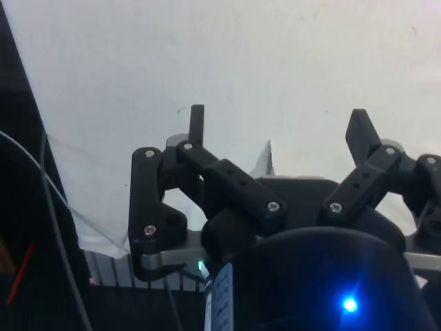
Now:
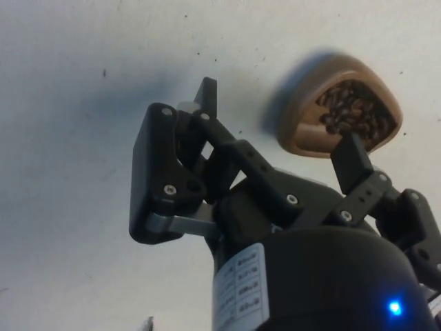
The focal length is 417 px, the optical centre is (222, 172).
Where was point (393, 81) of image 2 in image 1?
out of view
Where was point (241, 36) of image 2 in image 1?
out of view
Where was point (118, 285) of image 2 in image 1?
[248, 109]
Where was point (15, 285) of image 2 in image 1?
[189, 105]
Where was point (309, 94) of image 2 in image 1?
out of view
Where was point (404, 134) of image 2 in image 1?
out of view
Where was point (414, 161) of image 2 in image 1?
out of view
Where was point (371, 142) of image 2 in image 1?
out of view
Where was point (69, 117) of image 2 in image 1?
out of view
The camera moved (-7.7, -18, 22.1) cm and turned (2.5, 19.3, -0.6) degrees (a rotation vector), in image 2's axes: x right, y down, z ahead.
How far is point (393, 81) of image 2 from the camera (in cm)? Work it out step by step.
Same point in image 1: out of view, so can't triangulate
Estimated depth ≈ 30.0 cm
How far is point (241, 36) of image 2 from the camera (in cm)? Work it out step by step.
Same point in image 1: out of view, so can't triangulate
Estimated depth ≈ 25.4 cm
